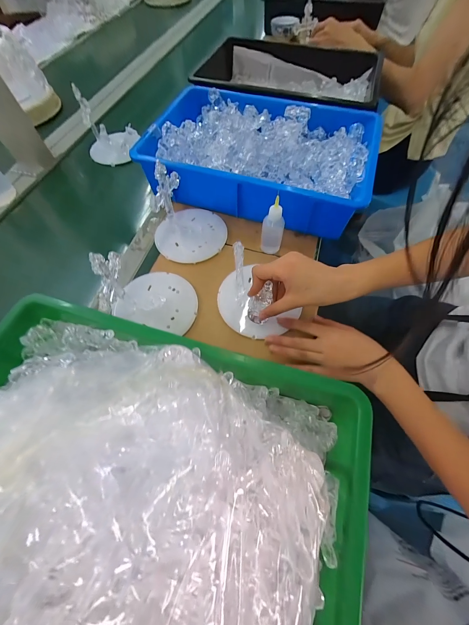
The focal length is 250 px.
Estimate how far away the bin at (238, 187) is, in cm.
49.4
